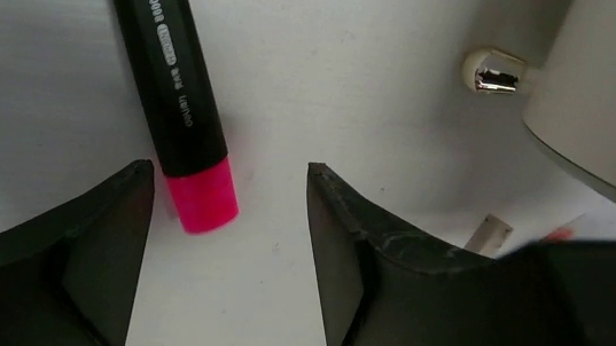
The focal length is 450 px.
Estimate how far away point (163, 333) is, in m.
0.229
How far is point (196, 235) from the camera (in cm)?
21.0
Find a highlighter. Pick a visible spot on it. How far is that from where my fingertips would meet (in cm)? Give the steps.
Where the fingertips would meet: at (228, 172), depth ≈ 14.9 cm
Highlighter: at (150, 2), depth ≈ 14.3 cm
Ahead = object depth - fingertip depth = 14.3 - 14.9 = -0.6 cm
Right of the fingertips ≈ -2.5 cm
Down from the fingertips ≈ -5.5 cm
Straight-line distance = √(ahead² + right² + down²) = √((-0.6)² + (-2.5)² + (-5.5)²) = 6.1 cm
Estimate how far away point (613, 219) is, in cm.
42.6
